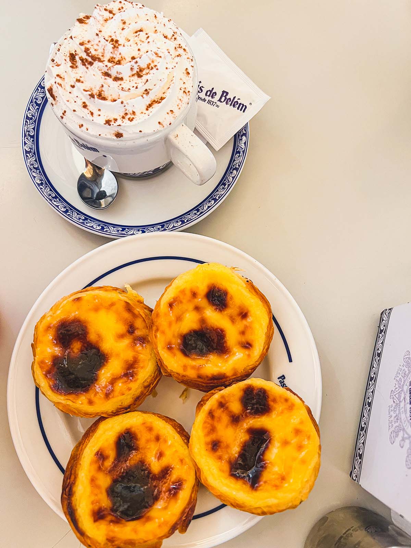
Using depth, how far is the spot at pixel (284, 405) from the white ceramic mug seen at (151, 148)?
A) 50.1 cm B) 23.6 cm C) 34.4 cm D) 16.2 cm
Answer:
D) 16.2 cm
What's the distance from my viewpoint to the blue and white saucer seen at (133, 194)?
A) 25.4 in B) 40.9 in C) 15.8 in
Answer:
C) 15.8 in
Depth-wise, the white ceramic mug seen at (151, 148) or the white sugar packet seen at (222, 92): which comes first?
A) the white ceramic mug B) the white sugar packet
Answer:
A) the white ceramic mug
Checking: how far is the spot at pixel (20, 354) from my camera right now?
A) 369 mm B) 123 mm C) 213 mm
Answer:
A) 369 mm
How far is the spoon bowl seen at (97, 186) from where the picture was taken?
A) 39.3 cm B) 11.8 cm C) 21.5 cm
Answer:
A) 39.3 cm
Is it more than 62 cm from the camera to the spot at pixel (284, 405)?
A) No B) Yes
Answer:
A) No
